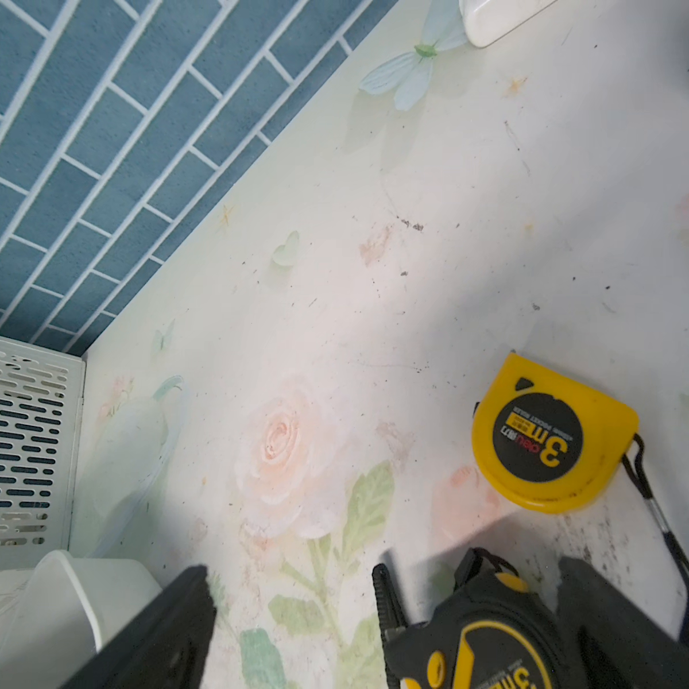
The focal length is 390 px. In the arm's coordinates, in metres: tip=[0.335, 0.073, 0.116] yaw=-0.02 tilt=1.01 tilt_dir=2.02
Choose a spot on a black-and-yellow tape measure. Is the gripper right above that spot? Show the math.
Black-and-yellow tape measure: pixel (478, 643)
Spot straight below the gripper: (505, 558)
Error right in the image ≈ -0.005 m
Error up in the image ≈ -0.026 m
Image right, in the arm's axes = (cos(yaw), sin(yaw)) = (cos(-0.02), sin(-0.02)) = (1.000, -0.020)
Image up, in the arm's axes = (-sin(yaw), cos(yaw)) = (0.020, 1.000)
Move = error right × image right + error up × image up = -0.005 × (1.000, -0.020) + (-0.026) × (0.020, 1.000) = (-0.006, -0.026) m
Target = tip + move = (0.335, 0.073) + (-0.006, -0.026) = (0.329, 0.047) m
Length of the move = √((-0.006)² + (-0.026)²) = 0.027 m
Lined up (within 0.02 m)? 0.027 ≥ 0.02, so no
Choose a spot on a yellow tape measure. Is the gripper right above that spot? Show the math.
Yellow tape measure: pixel (548, 435)
Spot straight below the gripper: (505, 558)
Error right in the image ≈ 0.027 m
Error up in the image ≈ 0.045 m
Image right, in the arm's axes = (cos(yaw), sin(yaw)) = (cos(-0.02), sin(-0.02)) = (1.000, -0.020)
Image up, in the arm's axes = (-sin(yaw), cos(yaw)) = (0.020, 1.000)
Move = error right × image right + error up × image up = 0.027 × (1.000, -0.020) + 0.045 × (0.020, 1.000) = (0.028, 0.044) m
Target = tip + move = (0.335, 0.073) + (0.028, 0.044) = (0.363, 0.117) m
Length of the move = √(0.028² + 0.044²) = 0.052 m
Lined up (within 0.02 m)? 0.052 ≥ 0.02, so no
